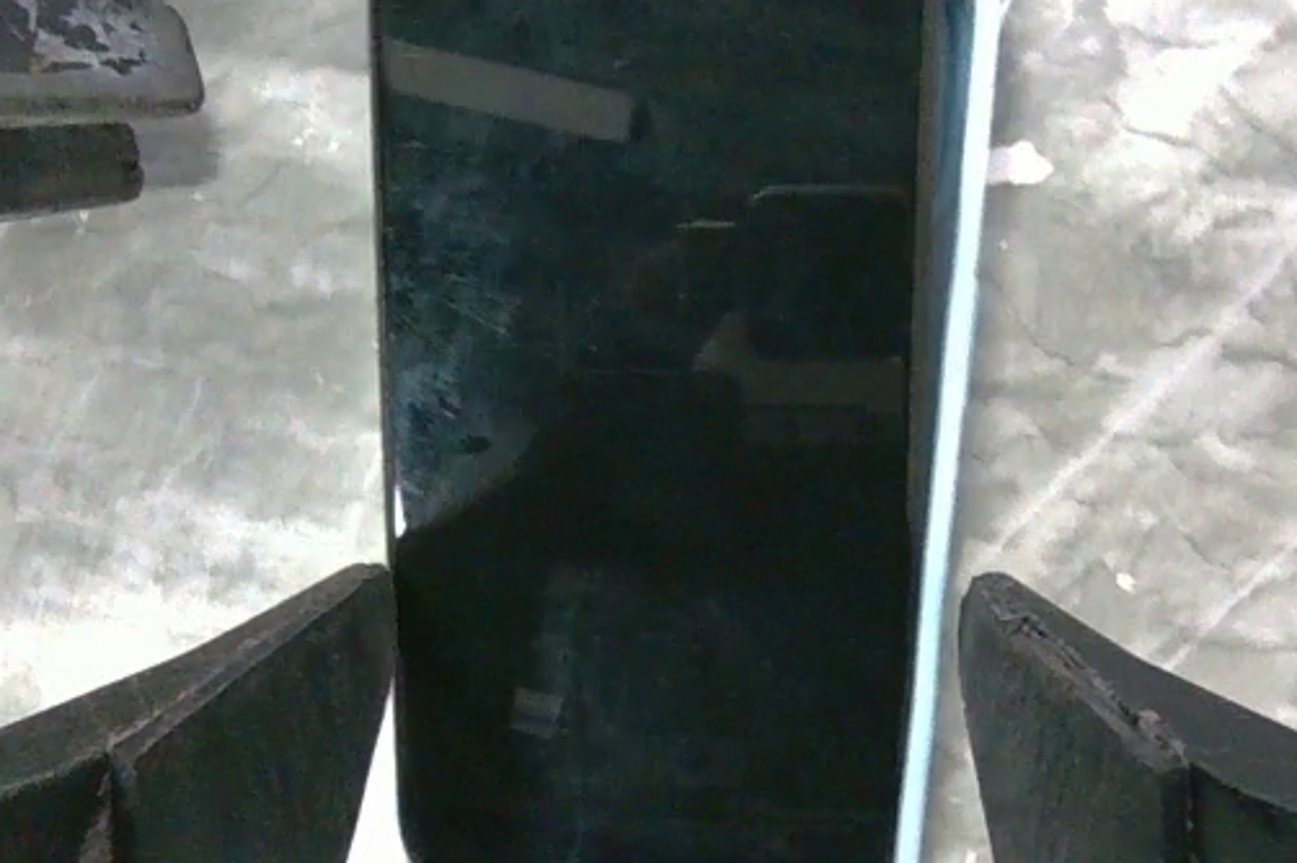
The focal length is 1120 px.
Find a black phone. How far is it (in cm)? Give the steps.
Location: (652, 1)
Edge pixels: (381, 375), (918, 375)
Apparent span = 918 - 381 = 537 px
True span: about 7.2 cm
Distance = focal length * true span / apparent span = 1120 * 7.2 / 537 = 15.0 cm
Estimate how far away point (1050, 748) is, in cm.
10.8
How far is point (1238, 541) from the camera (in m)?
0.156
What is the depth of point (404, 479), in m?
0.152
